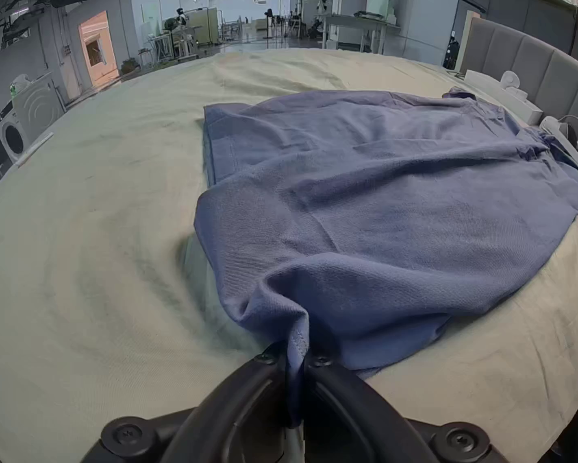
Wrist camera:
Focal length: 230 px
Q: In this image, which is closer: the spot at 153,218 or the spot at 483,342?
A: spot at 483,342
Q: Estimate the camera's range to the spot at 127,125. Answer in cm. No need to be exact. Leave out the unit.
A: 28
Q: Quick one: how much further out is the spot at 165,265 than the spot at 283,343? Answer in cm. No need to be exact. Leave out the unit.
A: 3
Q: From where this photo was taken, how far away is the spot at 385,183? Answer in cm. No need to be exact. Leave out the unit.
A: 15
Q: How much distance separates the camera from the spot at 325,45? Answer in cm. No need to be exact. Leave out the unit.
A: 282
Q: How far is the spot at 153,218 located from the spot at 127,125? Answer in cm. No need to be exact. Leave out the unit.
A: 25
Q: In three-dimensional space, how far apart are the spot at 325,45 and the spot at 483,342? Answer in cm. No need to be exact. Leave out the unit.
A: 405
